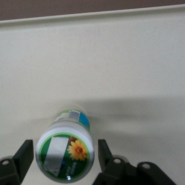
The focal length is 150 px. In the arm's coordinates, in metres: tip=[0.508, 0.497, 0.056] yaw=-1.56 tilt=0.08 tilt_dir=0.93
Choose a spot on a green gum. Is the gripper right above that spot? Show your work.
Green gum: at (66, 152)
Where the gripper would land: (66, 143)
Gap right in the picture: about 0.003 m
Gap up in the picture: about 0.000 m
Picture right, in the arm's axes = (cos(yaw), sin(yaw)) = (cos(-1.56), sin(-1.56)) = (0.011, -1.000)
Picture up, in the arm's axes = (-sin(yaw), cos(yaw)) = (1.000, 0.011)
Move = gap right * picture right + gap up * picture up = 0.003 * (0.011, -1.000) + 0.000 * (1.000, 0.011) = (0.000, -0.003) m
Target = tip + move = (0.508, 0.497) + (0.000, -0.003) = (0.508, 0.494) m
Length of the move = sqrt(0.000^2 + (-0.003)^2) = 0.003 m
Lined up (within 0.02 m)? 0.003 < 0.02, so yes
